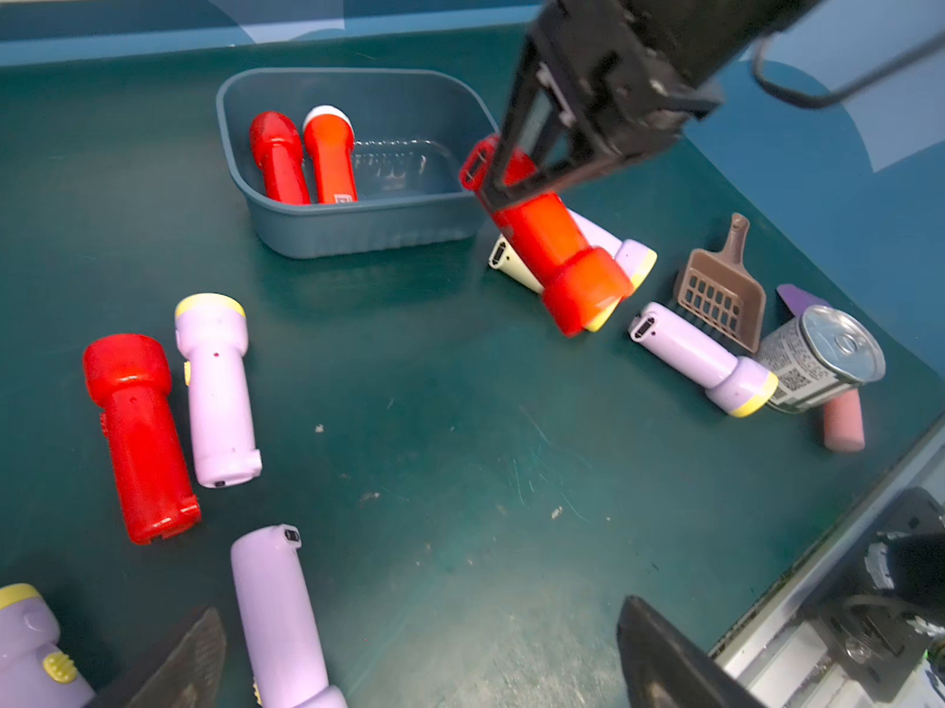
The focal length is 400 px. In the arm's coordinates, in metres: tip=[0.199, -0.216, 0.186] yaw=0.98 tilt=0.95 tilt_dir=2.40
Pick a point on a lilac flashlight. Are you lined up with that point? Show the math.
Lilac flashlight: at (274, 612)
Going straight down, the gripper lands at: (363, 588)
Offset right in the picture ≈ -0.047 m
Offset up in the picture ≈ -0.010 m
Picture right, in the arm's axes = (cos(yaw), sin(yaw)) = (cos(0.98), sin(0.98)) = (0.557, 0.830)
Picture up, in the arm's axes = (-sin(yaw), cos(yaw)) = (-0.830, 0.557)
Move = offset right × picture right + offset up × picture up = -0.047 × (0.557, 0.830) + (-0.010) × (-0.830, 0.557) = (-0.018, -0.045) m
Target = tip + move = (0.199, -0.216) + (-0.018, -0.045) = (0.181, -0.261) m
Length of the move = √((-0.018)² + (-0.045)²) = 0.048 m
Lined up (within 0.02 m)? 0.048 ≥ 0.02, so no
